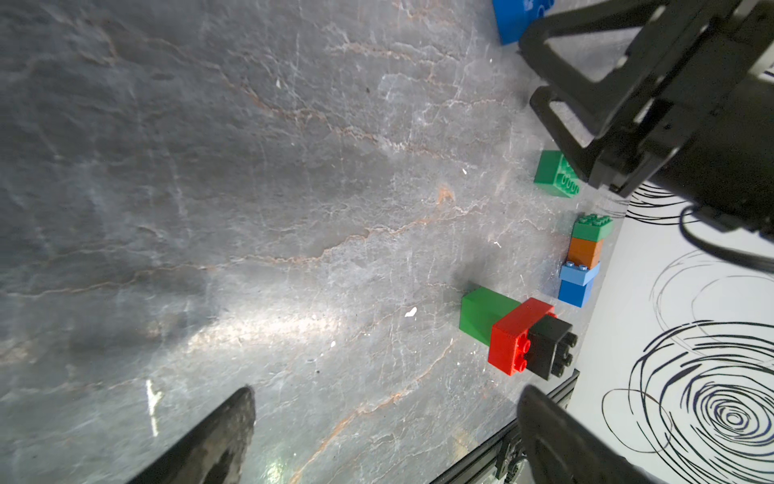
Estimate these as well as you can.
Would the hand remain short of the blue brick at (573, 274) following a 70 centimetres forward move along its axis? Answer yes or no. no
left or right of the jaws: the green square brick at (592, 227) right
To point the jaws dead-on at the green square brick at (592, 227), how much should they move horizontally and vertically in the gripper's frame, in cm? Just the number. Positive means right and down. [+28.6, +5.9]
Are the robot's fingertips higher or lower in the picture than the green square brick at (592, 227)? lower
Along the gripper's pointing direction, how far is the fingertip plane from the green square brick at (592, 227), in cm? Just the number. 27.7
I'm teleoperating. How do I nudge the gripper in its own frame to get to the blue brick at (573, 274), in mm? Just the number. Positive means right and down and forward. [+270, +121, +262]
